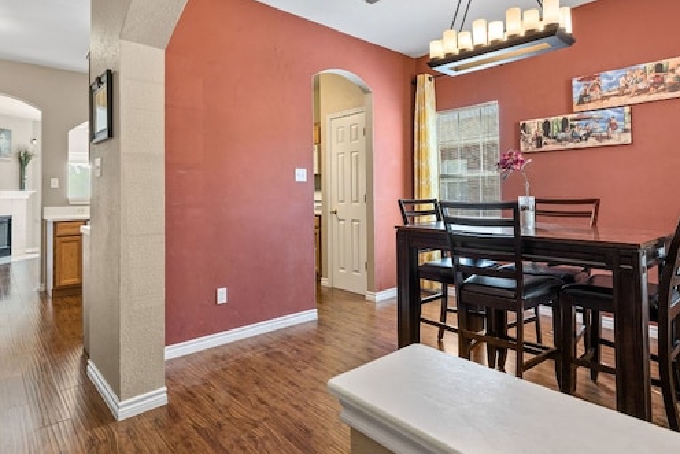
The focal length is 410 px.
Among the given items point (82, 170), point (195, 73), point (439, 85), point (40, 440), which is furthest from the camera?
point (82, 170)

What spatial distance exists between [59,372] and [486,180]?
3.82 m

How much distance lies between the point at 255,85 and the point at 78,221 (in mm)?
3029

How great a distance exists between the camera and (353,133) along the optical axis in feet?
15.3

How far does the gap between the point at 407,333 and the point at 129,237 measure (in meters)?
1.74

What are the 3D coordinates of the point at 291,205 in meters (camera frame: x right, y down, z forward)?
(-0.42, -0.20, 3.71)

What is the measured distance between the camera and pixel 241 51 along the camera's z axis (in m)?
3.32

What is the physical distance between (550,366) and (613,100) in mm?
2195

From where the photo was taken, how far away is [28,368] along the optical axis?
9.65ft

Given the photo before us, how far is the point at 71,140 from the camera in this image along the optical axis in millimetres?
8755

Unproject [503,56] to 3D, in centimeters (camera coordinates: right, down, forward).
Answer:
(99, -103, 235)

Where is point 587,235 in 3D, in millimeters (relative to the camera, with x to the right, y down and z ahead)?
(1264, 41, 2001)

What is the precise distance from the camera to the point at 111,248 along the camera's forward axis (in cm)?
234

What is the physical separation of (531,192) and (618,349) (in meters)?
2.20

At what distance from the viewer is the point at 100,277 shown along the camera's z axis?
259 centimetres

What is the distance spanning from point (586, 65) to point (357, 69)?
2.14 m

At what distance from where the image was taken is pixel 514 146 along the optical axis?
382 centimetres

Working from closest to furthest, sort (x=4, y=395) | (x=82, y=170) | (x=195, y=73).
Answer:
(x=4, y=395) → (x=195, y=73) → (x=82, y=170)

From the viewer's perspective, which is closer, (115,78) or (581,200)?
(115,78)

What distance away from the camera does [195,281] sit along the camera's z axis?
3172 mm

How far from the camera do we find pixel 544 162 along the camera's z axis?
3617 millimetres

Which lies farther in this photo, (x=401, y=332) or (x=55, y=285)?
(x=55, y=285)

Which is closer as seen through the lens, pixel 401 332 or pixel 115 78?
pixel 115 78
